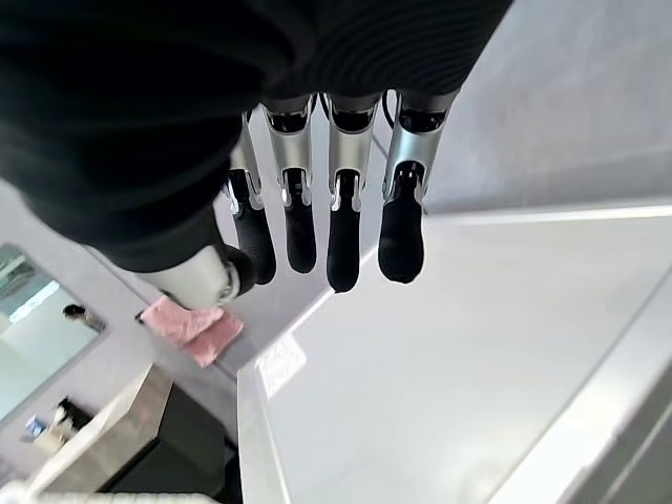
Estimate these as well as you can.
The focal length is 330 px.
Of the two, the surface at (x=496, y=264) and the surface at (x=125, y=284), which one is farther back? Answer: the surface at (x=125, y=284)
Of the two, the surface at (x=649, y=101) and the surface at (x=60, y=376), which one is farther back? Answer: the surface at (x=60, y=376)
Of the two, the surface at (x=644, y=79) and the surface at (x=405, y=116), which one is farther back? Answer: the surface at (x=644, y=79)
Give me the range from the camera to the surface at (x=130, y=197). Answer: roughly 0.071 m
Work out how far the surface at (x=496, y=264) is from the surface at (x=644, y=79). Answer: roughly 0.228 m
